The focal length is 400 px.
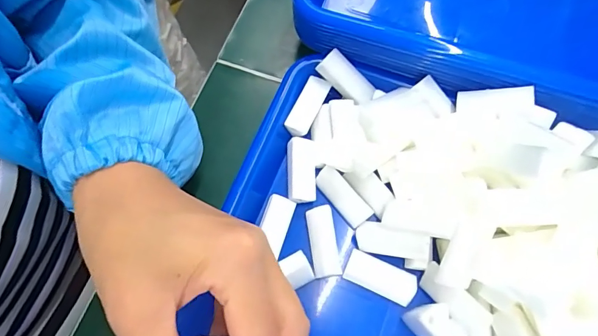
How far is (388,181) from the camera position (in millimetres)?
273

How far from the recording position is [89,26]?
231 millimetres

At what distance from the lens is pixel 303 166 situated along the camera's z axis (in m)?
0.285

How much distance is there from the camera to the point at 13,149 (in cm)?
19.8

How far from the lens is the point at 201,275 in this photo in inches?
6.75

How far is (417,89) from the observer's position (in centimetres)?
27.6

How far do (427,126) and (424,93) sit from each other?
0.100ft

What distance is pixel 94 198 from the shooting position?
19.0cm

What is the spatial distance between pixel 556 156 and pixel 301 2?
0.623ft

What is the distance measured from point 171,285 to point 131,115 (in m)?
0.097

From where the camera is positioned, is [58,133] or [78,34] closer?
[58,133]

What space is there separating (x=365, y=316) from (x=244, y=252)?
12.9 centimetres

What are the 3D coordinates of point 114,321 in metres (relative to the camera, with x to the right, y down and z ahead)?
(-0.078, 0.065, 0.174)

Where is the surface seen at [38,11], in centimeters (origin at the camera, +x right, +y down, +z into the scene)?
(-15.7, -9.5, 24.2)

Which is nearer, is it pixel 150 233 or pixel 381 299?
pixel 150 233

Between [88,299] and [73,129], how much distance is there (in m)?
0.174

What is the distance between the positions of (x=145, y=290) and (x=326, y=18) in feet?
0.672

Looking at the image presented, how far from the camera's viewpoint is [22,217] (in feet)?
0.694

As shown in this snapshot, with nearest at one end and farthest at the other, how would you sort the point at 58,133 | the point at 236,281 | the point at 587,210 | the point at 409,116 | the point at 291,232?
1. the point at 236,281
2. the point at 58,133
3. the point at 587,210
4. the point at 409,116
5. the point at 291,232

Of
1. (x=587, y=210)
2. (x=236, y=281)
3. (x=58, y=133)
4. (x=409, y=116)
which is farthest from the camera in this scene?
(x=409, y=116)

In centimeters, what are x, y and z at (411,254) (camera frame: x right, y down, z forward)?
(7.1, 5.4, 25.4)

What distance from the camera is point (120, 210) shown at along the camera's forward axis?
0.598ft

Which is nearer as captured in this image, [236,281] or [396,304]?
[236,281]
